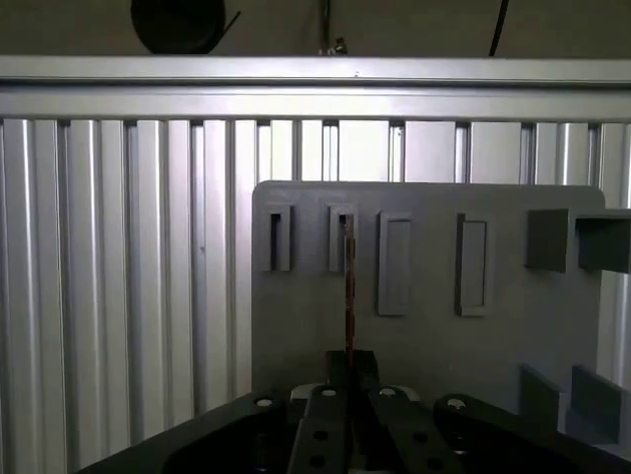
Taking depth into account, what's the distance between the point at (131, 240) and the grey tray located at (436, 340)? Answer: 19.2 cm
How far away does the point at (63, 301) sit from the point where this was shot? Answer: 23.9 cm
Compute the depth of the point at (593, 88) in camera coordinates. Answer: 23.5 cm
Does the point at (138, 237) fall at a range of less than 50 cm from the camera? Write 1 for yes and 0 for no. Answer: 1
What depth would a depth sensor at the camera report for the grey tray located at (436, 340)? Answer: 23.1 cm
